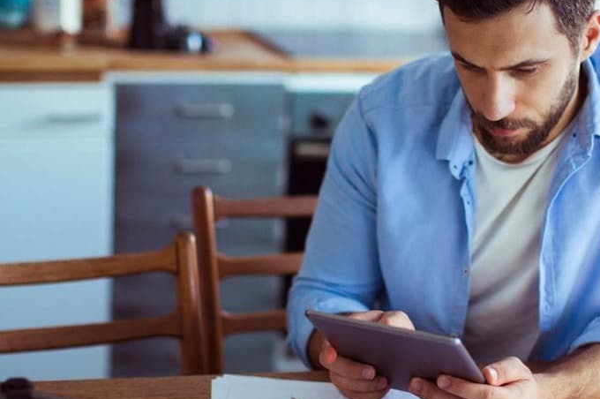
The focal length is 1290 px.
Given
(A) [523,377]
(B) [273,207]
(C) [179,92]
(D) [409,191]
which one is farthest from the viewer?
(C) [179,92]

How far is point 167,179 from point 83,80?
331mm

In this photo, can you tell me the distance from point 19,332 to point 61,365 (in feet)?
4.91

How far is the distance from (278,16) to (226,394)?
97.8 inches

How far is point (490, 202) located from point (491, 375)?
482mm

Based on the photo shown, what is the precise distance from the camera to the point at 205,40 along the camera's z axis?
3422 mm

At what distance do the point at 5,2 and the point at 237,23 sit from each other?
69 centimetres

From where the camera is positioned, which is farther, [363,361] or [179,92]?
[179,92]

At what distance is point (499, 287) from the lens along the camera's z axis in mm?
1879

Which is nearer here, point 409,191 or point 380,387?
point 380,387

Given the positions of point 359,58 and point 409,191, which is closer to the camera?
point 409,191

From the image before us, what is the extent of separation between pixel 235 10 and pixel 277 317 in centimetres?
193

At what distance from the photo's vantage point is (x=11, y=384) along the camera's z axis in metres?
1.16

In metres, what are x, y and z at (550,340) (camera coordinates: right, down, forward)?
(0.36, 0.20, 1.83)

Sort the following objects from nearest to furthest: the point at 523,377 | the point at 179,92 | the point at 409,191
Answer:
1. the point at 523,377
2. the point at 409,191
3. the point at 179,92

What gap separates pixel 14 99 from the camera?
316 centimetres

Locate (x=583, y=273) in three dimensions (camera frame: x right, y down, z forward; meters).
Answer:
(0.40, 0.10, 1.83)

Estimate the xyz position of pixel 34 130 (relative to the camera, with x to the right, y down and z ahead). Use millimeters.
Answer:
(-645, -168, 3186)

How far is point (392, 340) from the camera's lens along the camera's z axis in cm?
139

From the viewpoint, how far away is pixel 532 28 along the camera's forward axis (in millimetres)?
1635

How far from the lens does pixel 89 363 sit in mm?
3316

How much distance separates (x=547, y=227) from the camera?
5.92 ft

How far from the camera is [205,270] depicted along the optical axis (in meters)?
2.09
